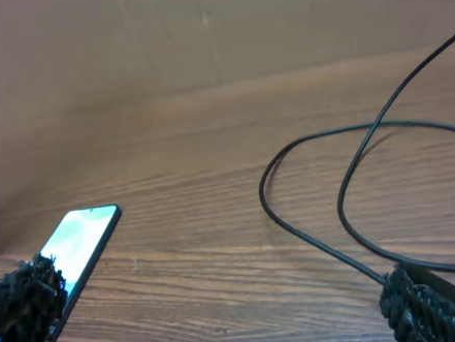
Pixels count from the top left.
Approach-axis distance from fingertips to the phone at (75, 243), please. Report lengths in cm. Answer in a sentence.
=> Only counting the approach direction, the phone at (75, 243) is forward of the fingertip plane by 20.8 centimetres.
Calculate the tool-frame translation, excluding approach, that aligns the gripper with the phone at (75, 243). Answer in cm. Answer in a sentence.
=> In the gripper's frame, pointing the fingers straight at the phone at (75, 243) calls for a shift of 16.4 centimetres left and 16.0 centimetres down.
